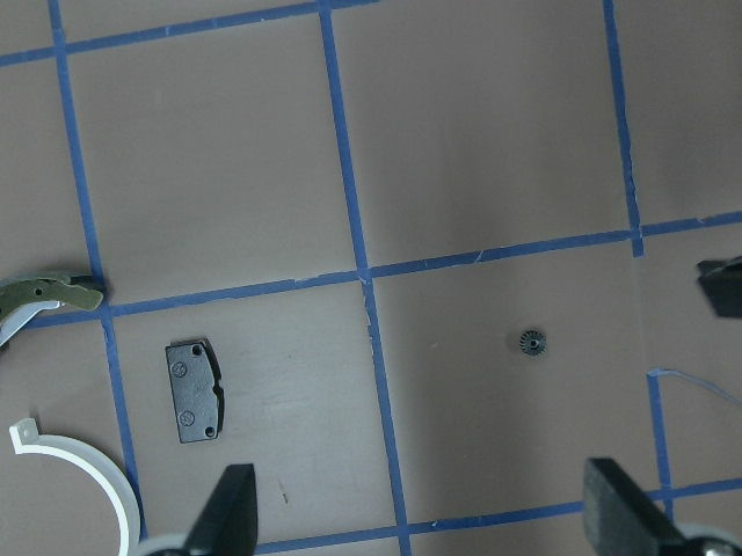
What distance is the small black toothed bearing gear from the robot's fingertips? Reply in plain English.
13.5 in from the fingertips.
